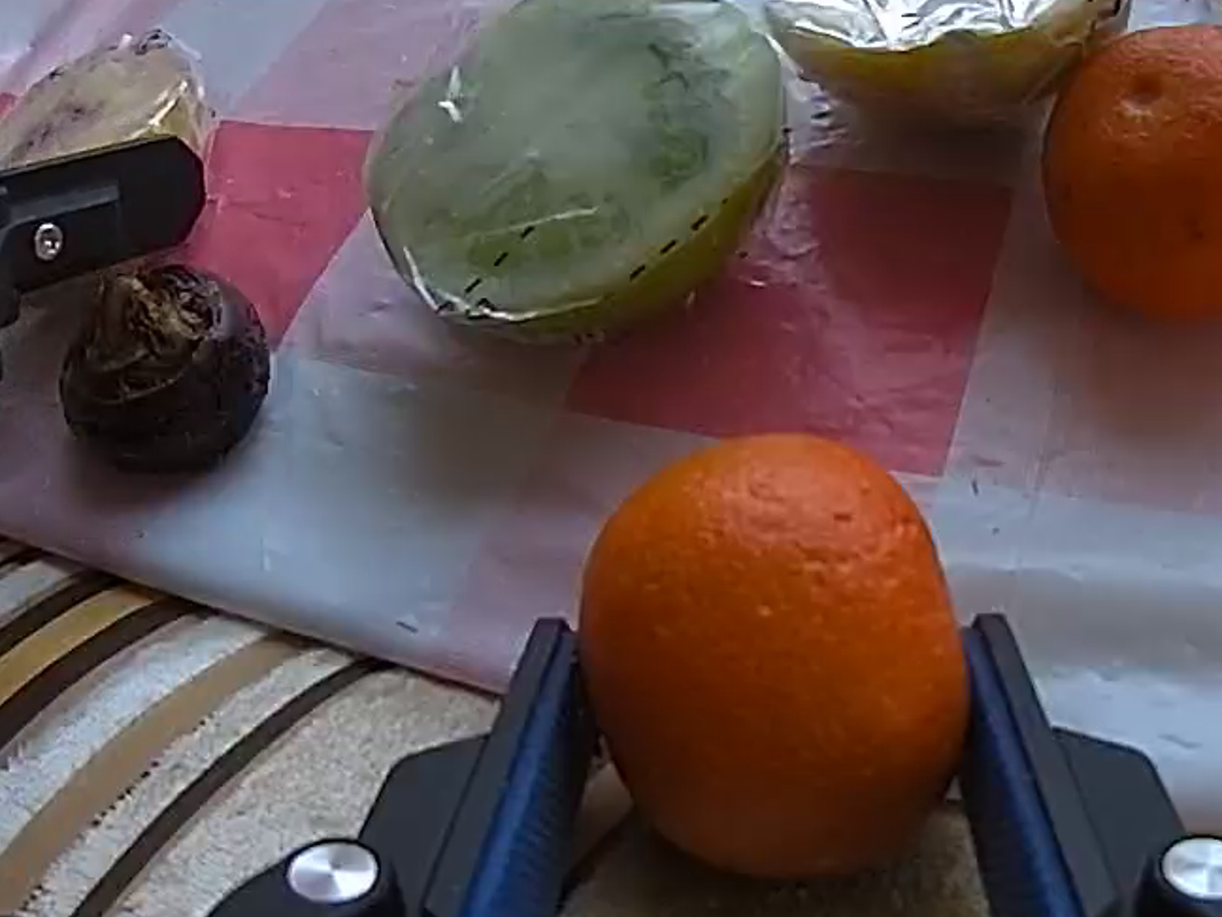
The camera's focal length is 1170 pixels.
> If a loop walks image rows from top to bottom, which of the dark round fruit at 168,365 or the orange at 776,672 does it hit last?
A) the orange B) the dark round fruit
A)
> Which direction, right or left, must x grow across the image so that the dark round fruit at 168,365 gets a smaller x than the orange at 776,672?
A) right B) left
A)
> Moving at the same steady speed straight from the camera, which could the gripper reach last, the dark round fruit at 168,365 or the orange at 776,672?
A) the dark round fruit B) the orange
A)
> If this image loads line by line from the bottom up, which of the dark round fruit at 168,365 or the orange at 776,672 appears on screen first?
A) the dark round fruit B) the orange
B)
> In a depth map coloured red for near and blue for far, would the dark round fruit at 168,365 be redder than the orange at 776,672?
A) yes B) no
B)
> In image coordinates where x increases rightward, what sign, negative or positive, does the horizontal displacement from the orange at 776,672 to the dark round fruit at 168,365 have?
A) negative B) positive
A)
